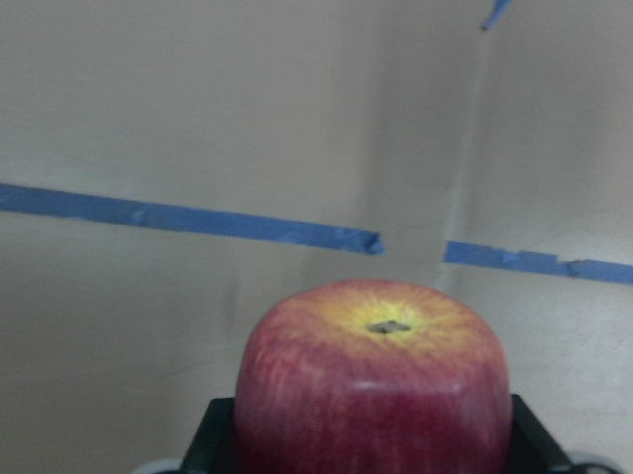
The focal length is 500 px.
The spot at pixel (374,268) has a depth from the camera of 22.4 cm.
The estimated depth of the spot at pixel (357,358) from the camera is 13.8 cm.
The spot at pixel (366,364) appears at a camera distance of 13.6 cm.
Measured from the camera, the farther of the spot at pixel (57,15) and the spot at pixel (617,261) is the spot at pixel (617,261).
